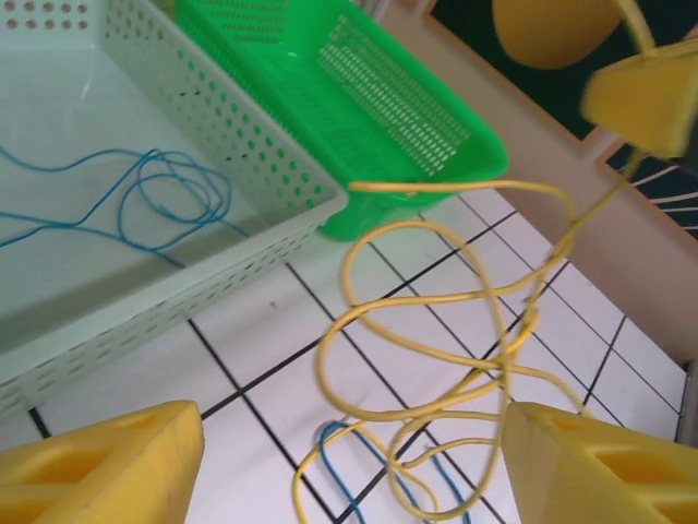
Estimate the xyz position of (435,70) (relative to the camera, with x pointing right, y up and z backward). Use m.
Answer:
(0.144, 0.315, -0.697)

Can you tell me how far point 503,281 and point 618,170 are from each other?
0.819 feet

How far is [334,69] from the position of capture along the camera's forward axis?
587mm

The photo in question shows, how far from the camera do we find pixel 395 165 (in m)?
0.541

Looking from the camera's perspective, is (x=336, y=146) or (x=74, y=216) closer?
(x=74, y=216)

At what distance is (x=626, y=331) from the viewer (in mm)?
550

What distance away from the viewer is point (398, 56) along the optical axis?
53.4 centimetres

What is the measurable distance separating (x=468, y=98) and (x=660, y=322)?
43.0cm

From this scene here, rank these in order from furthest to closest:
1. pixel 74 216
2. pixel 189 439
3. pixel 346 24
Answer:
pixel 346 24
pixel 74 216
pixel 189 439

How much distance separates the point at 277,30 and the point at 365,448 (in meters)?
0.523

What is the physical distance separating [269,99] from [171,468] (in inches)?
12.62

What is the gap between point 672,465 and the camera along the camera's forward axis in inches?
2.62

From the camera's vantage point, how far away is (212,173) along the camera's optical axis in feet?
1.290

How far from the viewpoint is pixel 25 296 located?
10.25 inches

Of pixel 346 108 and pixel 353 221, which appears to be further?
pixel 346 108

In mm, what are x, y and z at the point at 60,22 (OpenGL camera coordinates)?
(-266, 224, -396)

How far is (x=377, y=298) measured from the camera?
0.393 m
